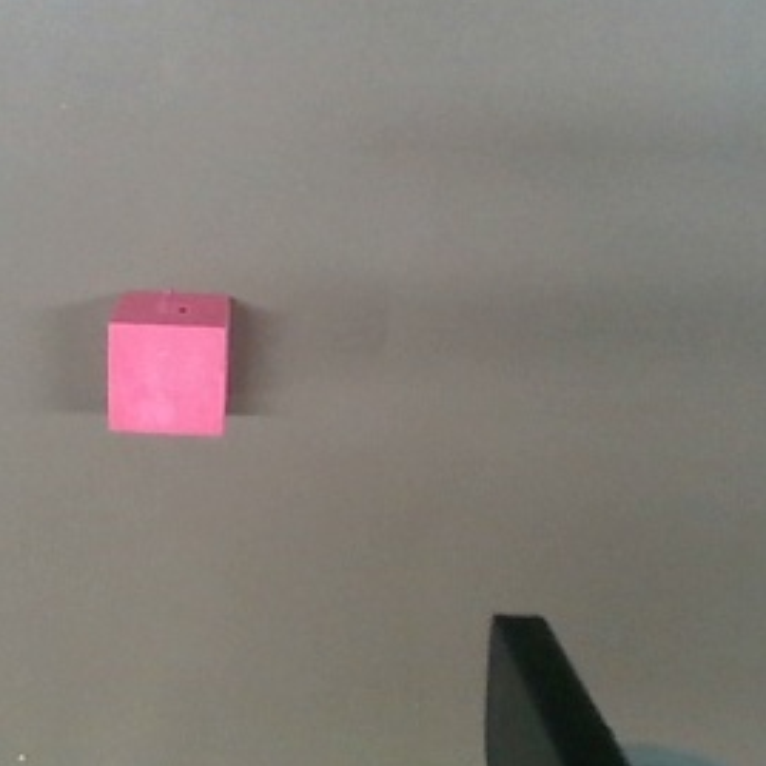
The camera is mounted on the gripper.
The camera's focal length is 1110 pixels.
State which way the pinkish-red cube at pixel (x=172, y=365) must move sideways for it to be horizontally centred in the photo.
right
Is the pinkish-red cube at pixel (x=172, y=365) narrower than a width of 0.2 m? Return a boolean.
true
